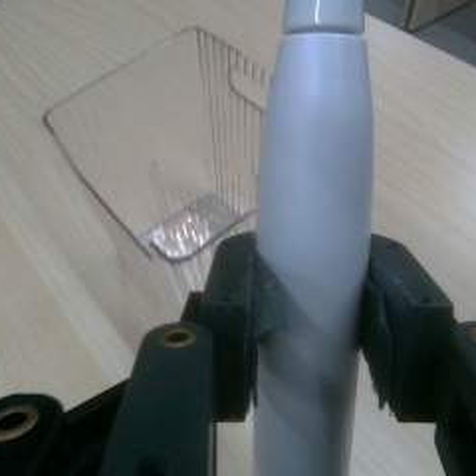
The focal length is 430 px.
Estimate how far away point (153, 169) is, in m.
0.257
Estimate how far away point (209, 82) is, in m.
0.232
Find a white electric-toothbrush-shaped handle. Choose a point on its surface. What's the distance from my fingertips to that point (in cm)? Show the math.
Where the fingertips would meet: at (300, 270), depth ~ 11.2 cm
White electric-toothbrush-shaped handle: at (316, 169), depth ~ 8.4 cm
Forward = object depth - fingertip depth = 8.4 - 11.2 = -2.8 cm
Right of the fingertips ~ 0.1 cm
Down from the fingertips ~ -2.2 cm
Distance = sqrt(forward**2 + right**2 + down**2) = sqrt((-2.8)**2 + 0.1**2 + (-2.2)**2) = 3.6 cm
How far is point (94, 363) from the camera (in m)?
0.233
